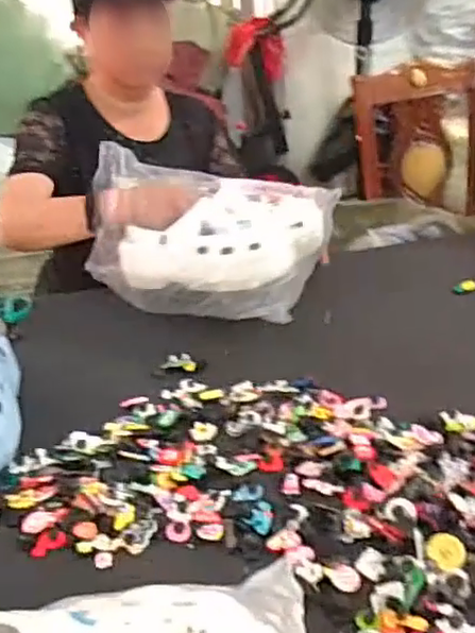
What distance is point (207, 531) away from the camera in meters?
0.602

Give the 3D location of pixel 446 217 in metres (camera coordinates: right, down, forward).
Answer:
(0.473, -0.224, 1.534)

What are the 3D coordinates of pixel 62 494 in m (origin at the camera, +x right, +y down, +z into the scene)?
(-0.172, 0.174, 0.653)

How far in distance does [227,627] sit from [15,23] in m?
2.710

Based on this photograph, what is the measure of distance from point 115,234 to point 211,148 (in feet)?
1.315

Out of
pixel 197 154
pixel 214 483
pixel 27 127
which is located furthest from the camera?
pixel 197 154

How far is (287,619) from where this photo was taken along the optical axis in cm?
47.4

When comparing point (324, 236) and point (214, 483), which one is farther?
point (324, 236)

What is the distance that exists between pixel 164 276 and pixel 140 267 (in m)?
0.043

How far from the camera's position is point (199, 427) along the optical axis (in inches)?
29.12

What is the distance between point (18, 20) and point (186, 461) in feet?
8.110

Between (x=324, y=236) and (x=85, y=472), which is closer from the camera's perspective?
(x=85, y=472)

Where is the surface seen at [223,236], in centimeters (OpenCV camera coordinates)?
(-1.8, -10.5, 89.2)

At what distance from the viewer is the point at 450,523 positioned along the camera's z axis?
0.565 metres

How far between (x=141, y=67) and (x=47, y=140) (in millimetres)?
215

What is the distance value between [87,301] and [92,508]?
49.3cm

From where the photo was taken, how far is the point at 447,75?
1.981 meters

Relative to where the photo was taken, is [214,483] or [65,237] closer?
[214,483]

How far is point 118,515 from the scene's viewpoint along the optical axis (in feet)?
2.031

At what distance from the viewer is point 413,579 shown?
1.724 feet

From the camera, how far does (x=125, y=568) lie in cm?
57.9

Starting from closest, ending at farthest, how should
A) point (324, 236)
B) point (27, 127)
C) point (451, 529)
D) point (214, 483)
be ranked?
1. point (451, 529)
2. point (214, 483)
3. point (324, 236)
4. point (27, 127)

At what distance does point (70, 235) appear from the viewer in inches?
40.57
